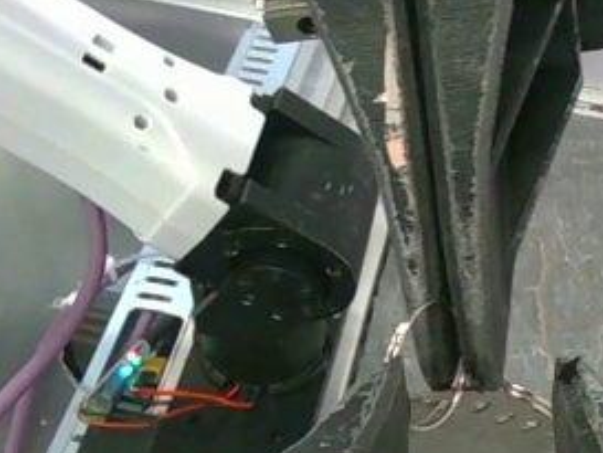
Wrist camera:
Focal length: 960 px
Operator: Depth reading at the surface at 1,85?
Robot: About 0.364 m
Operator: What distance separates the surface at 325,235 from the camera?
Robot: About 0.385 m
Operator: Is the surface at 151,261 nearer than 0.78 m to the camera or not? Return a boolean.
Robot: True
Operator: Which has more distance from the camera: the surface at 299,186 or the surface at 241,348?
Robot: The surface at 241,348
